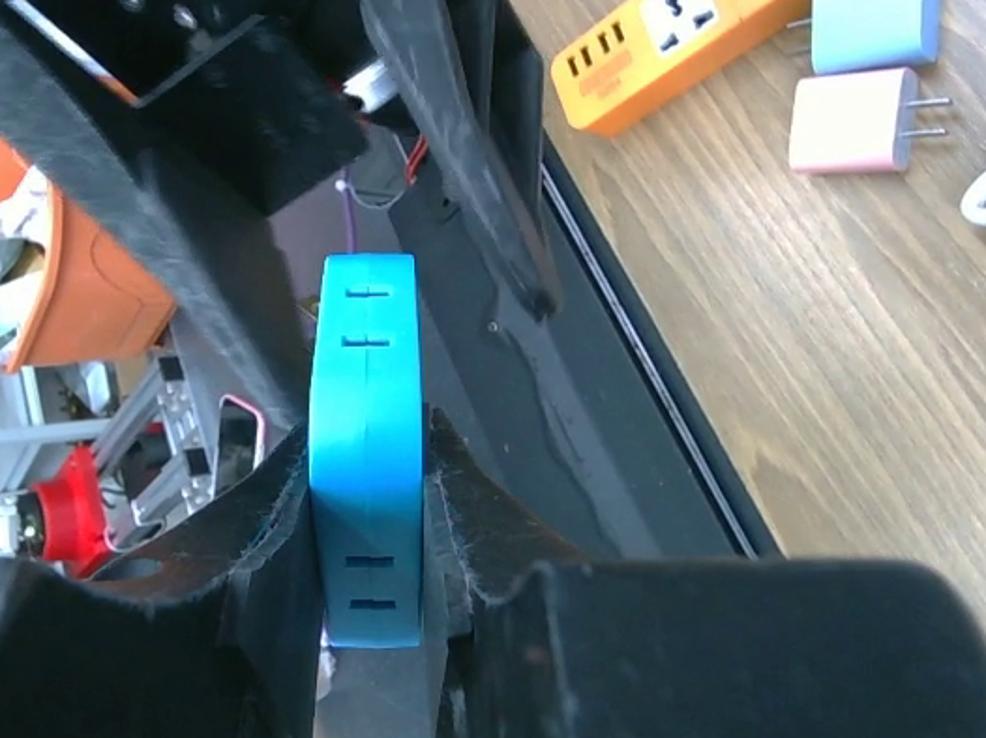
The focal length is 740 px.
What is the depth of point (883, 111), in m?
0.306
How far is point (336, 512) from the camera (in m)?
0.109
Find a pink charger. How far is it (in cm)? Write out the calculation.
Position in the image: (851, 122)
Opposite edges: (868, 71), (871, 170)
Span in the image = sqrt((871 - 868)^2 + (170 - 71)^2) = 99 px
Real span: about 4.2 cm
Depth = focal length * real span / span in the image = 740 * 4.2 / 99 = 31.4 cm
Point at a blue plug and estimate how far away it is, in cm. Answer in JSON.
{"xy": [876, 15], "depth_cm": 30.7}
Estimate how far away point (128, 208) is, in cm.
16.1
